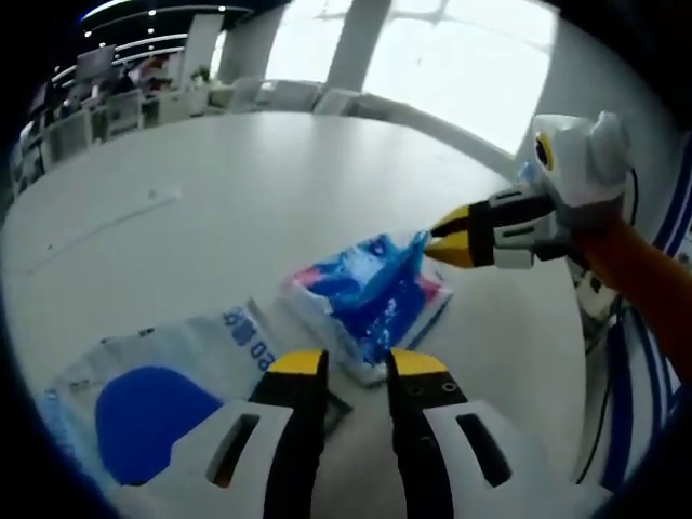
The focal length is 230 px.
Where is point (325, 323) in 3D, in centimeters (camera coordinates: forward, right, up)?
(13.3, -1.8, -4.2)

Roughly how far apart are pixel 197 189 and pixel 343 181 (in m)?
0.232

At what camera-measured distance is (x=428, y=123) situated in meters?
1.838

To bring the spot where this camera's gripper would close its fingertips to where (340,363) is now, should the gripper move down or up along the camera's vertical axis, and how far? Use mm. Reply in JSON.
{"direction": "down", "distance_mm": 23}

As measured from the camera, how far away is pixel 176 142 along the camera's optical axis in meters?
0.371

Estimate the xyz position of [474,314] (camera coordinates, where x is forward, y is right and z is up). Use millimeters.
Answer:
(214, 125, -63)

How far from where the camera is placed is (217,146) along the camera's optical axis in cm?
37.9

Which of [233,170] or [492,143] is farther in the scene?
[492,143]

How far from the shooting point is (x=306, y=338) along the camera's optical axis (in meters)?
0.152

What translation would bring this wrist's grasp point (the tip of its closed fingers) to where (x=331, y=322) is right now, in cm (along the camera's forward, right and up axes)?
(0.5, -1.1, 1.1)

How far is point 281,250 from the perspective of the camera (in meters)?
0.212

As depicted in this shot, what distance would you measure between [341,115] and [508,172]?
1.433 m

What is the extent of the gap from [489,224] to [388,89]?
2484 millimetres

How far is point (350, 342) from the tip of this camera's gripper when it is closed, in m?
0.010

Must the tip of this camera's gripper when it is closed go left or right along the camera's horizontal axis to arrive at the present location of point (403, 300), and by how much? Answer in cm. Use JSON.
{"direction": "right", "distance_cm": 4.3}

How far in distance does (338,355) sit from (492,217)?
16.5 cm

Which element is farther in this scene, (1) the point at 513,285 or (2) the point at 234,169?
(2) the point at 234,169

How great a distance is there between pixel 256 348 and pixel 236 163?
333mm

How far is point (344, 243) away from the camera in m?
0.244

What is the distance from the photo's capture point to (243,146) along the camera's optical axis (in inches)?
15.93

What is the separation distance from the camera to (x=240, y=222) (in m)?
0.226

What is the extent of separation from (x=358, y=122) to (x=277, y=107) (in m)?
1.466

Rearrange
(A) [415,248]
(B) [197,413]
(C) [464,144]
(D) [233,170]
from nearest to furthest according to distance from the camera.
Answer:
(B) [197,413] < (A) [415,248] < (D) [233,170] < (C) [464,144]

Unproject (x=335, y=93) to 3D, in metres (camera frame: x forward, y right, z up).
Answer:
(0.950, -0.098, 0.811)

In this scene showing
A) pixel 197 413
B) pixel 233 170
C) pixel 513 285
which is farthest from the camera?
pixel 233 170

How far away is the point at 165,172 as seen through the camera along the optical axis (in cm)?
26.5

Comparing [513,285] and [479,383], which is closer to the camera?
[479,383]
